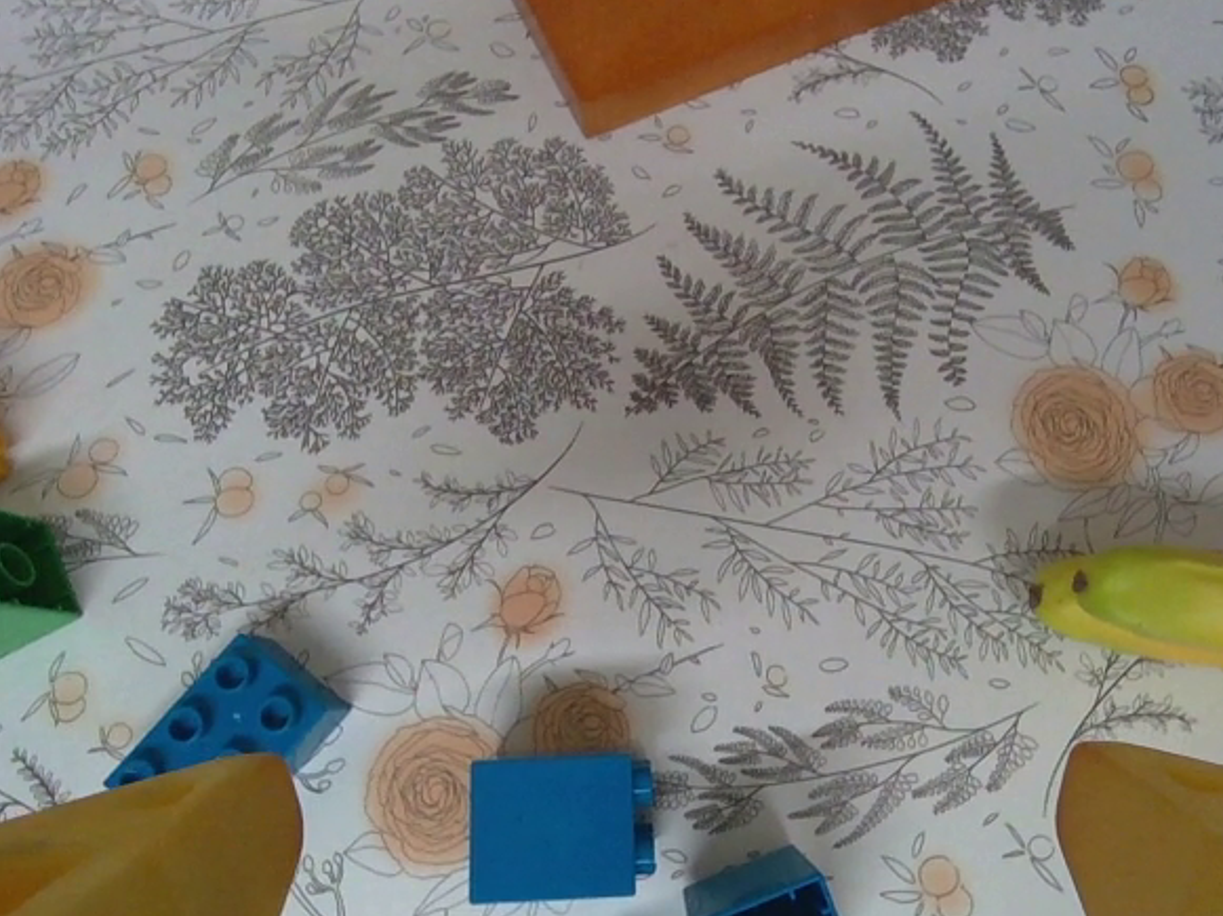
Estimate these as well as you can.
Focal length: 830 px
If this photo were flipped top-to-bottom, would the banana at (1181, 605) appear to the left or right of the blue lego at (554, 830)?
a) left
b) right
b
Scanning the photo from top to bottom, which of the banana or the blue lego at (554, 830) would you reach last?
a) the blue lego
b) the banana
a
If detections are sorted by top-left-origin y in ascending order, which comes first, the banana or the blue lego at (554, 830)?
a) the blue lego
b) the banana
b
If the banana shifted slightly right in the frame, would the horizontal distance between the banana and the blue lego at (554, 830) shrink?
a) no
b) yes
a
